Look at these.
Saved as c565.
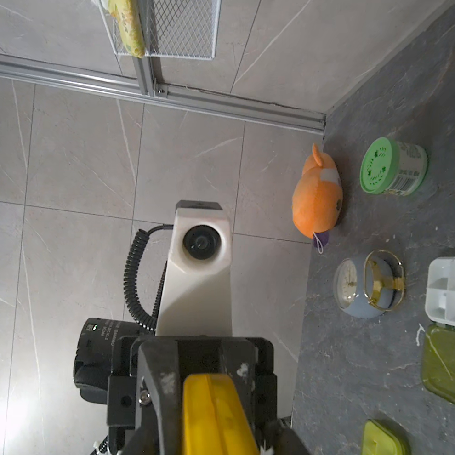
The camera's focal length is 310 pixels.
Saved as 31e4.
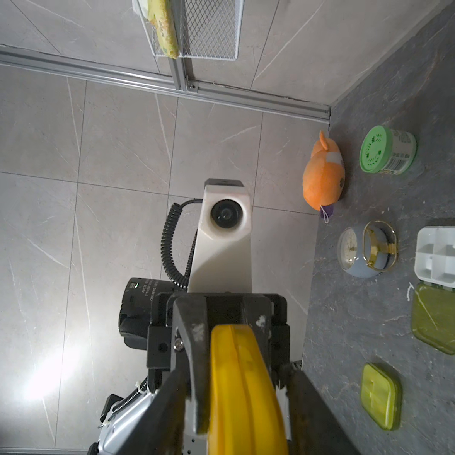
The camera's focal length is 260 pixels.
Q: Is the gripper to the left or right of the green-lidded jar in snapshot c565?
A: left
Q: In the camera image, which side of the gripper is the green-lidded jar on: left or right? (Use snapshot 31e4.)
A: right
